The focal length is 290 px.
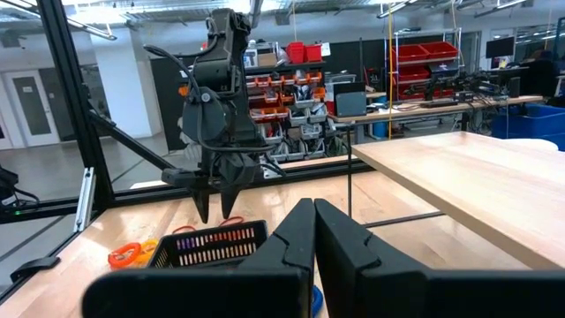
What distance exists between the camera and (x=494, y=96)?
7.917ft

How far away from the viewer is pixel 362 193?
0.64 m

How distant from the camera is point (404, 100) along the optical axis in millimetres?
2962

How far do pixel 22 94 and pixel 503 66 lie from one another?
22.427 feet

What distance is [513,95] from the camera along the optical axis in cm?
243.8

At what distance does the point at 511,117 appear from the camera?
8.093 ft

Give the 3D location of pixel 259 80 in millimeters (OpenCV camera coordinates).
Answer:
(-190, -625, 2250)

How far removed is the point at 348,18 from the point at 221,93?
4643 millimetres

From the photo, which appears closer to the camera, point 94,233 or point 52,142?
point 94,233

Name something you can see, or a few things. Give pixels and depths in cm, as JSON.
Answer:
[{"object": "workbench carrying monitors", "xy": [420, 110], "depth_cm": 224.5}]

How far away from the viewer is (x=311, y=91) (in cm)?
226.7

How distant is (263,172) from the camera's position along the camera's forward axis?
748 millimetres

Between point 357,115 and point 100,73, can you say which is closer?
point 357,115

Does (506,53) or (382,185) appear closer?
(382,185)

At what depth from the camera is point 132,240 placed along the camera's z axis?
20.87 inches

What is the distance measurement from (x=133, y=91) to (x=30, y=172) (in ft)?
5.78

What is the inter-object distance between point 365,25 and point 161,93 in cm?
324.2

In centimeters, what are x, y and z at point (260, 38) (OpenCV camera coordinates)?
(-35.8, -187.1, 437.8)
